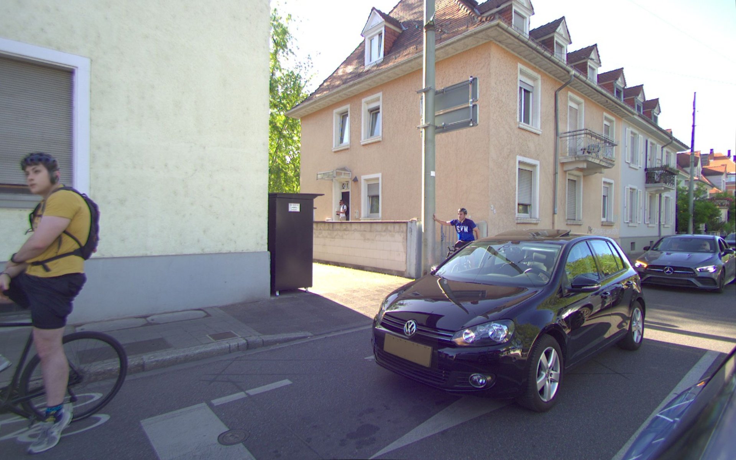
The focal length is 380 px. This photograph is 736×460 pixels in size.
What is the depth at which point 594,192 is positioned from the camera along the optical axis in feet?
58.2

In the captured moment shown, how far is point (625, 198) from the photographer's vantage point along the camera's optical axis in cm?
2047

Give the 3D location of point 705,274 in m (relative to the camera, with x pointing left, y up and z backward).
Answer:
(-8.29, -1.14, -9.22)

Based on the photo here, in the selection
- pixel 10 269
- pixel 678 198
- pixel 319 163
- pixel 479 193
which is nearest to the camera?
pixel 10 269

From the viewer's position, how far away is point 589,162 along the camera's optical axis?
16.1m

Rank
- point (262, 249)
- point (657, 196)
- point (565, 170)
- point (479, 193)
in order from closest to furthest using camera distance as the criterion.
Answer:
point (262, 249) → point (479, 193) → point (565, 170) → point (657, 196)

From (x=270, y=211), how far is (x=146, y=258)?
2378 mm

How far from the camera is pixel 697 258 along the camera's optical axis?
31.1 feet

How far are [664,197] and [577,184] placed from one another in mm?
13787

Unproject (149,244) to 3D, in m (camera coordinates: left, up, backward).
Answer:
(3.34, -0.29, -5.94)

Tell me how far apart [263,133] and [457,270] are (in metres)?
4.52

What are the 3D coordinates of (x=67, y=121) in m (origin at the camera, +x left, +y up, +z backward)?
(4.18, 1.41, -5.38)

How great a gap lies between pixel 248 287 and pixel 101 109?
11.4ft

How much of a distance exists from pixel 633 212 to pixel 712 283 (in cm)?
1508

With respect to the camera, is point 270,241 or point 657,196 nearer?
point 270,241

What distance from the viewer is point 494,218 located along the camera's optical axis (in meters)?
12.3

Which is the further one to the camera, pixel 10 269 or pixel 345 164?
pixel 345 164

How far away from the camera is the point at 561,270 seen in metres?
4.46

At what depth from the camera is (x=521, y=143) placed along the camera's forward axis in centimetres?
1333

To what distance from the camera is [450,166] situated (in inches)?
523

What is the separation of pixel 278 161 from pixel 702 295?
24934mm

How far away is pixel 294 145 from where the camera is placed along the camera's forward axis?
30.2 metres

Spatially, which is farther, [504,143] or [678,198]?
[678,198]
